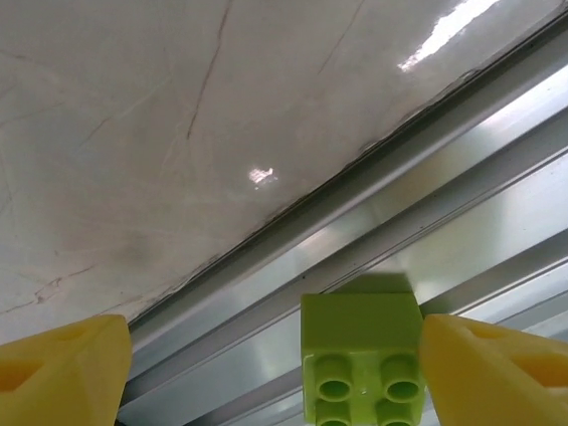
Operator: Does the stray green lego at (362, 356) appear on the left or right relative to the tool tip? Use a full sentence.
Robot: To bring the tool in line with the stray green lego at (362, 356), nudge it right.
